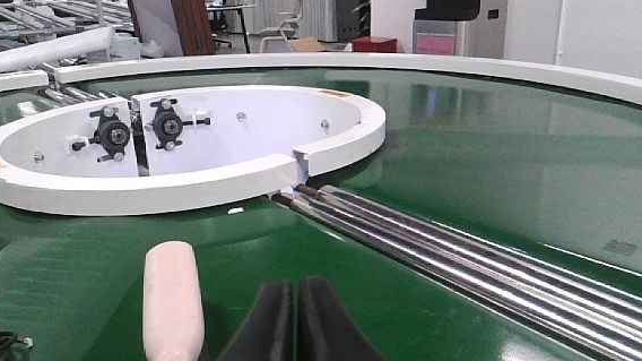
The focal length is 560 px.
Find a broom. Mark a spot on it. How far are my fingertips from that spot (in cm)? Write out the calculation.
Where the fingertips would meet: pixel (291, 319), depth ≈ 12.0 cm
Broom: pixel (172, 311), depth ≈ 35.6 cm
Forward = object depth - fingertip depth = 35.6 - 12.0 = 23.6 cm
Right of the fingertips ≈ -7.5 cm
Down from the fingertips ≈ 5.4 cm
Distance = sqrt(forward^2 + right^2 + down^2) = sqrt(23.6^2 + (-7.5)^2 + 5.4^2) = 25.3 cm
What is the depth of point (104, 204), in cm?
63.1
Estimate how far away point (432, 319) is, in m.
0.43
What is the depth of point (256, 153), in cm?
117.4
